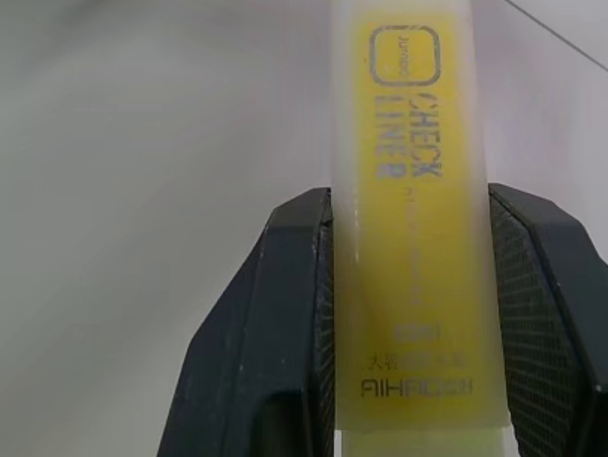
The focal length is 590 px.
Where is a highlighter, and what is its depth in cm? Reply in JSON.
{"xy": [409, 95], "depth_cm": 9.3}
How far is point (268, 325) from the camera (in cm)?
6.3
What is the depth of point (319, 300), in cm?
6.7
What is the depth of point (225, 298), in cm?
6.7
